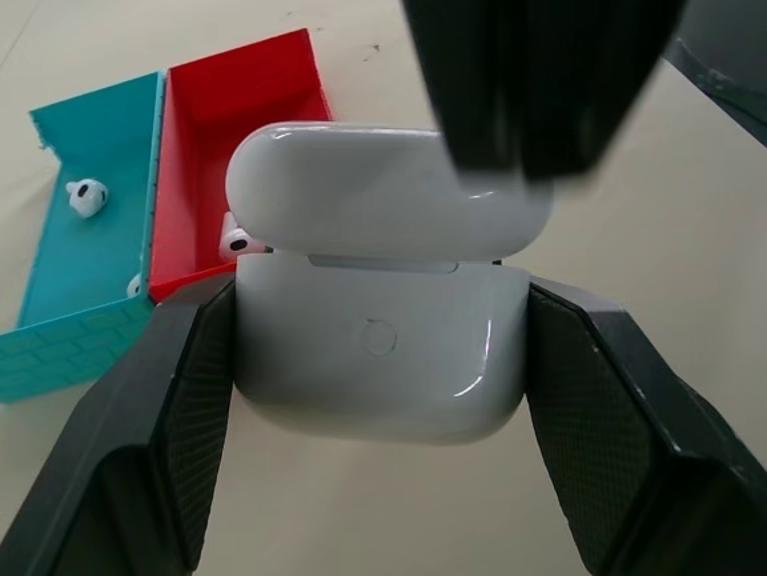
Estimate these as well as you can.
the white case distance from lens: 84mm
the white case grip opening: 49mm
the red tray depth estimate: 320mm
